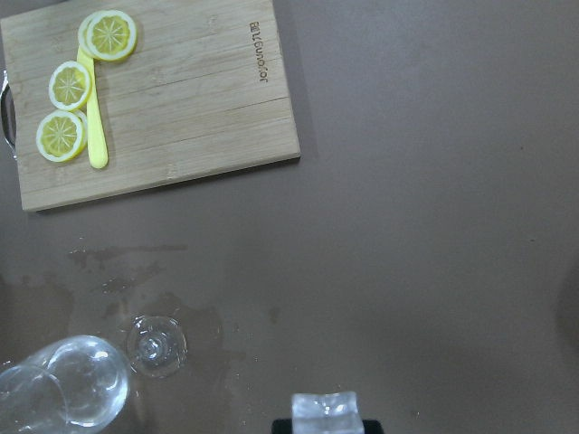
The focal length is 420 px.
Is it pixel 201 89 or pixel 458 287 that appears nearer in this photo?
pixel 458 287

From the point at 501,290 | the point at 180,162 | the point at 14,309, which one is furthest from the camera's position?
the point at 14,309

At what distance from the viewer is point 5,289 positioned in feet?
1.633

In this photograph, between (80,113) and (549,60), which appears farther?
(80,113)

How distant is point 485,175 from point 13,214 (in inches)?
21.38

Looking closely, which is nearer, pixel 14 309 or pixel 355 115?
pixel 355 115

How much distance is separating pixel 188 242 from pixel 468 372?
32.5 centimetres

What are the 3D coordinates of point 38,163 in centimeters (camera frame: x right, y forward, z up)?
(-29.3, 48.5, 6.1)

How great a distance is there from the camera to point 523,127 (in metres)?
0.433

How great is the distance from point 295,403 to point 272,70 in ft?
1.265

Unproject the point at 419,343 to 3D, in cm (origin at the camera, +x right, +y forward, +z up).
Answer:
(13.3, 43.1, -13.1)

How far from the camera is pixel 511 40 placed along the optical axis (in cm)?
44.1

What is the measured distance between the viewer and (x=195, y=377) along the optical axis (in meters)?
0.459

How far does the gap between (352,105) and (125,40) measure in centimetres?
26.7

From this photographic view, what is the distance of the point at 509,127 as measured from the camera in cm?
43.5

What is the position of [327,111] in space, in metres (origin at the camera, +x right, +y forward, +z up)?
(0.041, 0.462, 0.115)

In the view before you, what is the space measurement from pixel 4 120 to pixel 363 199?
17.50 inches

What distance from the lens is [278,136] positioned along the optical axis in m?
0.450

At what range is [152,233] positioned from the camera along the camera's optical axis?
18.83 inches

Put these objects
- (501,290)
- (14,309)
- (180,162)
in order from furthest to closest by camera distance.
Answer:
(14,309) > (180,162) > (501,290)

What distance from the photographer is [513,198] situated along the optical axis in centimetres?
42.9

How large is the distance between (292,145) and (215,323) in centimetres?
21.2

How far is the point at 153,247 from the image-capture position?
0.477m
